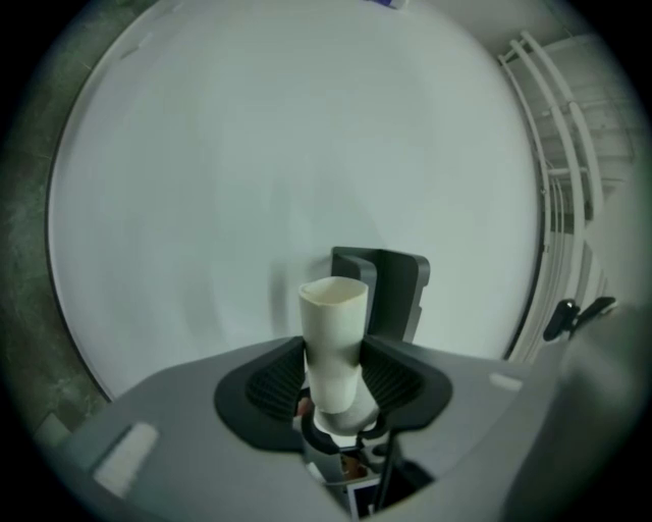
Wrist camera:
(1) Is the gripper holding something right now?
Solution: Yes, it is.
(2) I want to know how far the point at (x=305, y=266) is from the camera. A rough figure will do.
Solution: It's roughly 21 centimetres from the lens.
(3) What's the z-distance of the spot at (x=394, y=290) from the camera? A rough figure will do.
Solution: 19 centimetres, roughly.
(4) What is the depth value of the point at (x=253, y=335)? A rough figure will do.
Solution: Roughly 21 centimetres.
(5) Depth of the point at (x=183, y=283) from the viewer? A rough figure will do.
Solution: Close to 18 centimetres.
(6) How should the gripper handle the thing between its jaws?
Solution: Hold it gently but steadily around its sides so it doesn't slip or get squashed.
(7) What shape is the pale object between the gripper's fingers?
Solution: It is roughly cylindrical, like an upright tube or cup.
